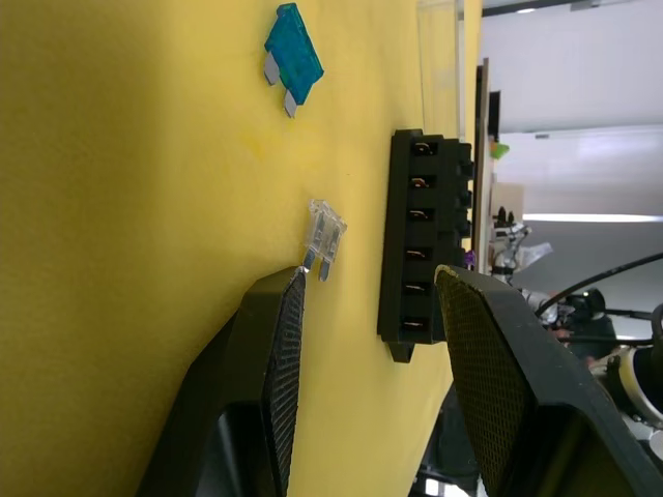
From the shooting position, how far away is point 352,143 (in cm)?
14.4

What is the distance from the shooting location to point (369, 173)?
16.0cm

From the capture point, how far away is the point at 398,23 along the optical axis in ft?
0.65

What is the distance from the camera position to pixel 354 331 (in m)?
0.15

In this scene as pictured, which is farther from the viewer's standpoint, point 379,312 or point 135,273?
point 379,312

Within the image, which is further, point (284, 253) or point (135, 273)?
point (284, 253)

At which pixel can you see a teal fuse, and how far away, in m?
(291, 51), 0.096 m

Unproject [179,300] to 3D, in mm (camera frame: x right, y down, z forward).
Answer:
(-25, 9, 68)

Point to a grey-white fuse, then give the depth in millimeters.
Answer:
[322,236], 116 millimeters

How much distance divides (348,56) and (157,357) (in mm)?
116

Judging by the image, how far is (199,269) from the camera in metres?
0.07

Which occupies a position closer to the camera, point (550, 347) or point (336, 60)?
point (550, 347)

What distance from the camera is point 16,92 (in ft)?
0.15

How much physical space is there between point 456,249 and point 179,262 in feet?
0.44

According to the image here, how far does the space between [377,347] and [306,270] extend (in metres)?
0.08

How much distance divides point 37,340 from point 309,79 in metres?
0.08

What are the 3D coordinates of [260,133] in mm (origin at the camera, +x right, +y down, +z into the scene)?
(-15, -25, 90)

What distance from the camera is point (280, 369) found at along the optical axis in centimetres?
6.7

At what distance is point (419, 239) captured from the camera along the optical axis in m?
0.17
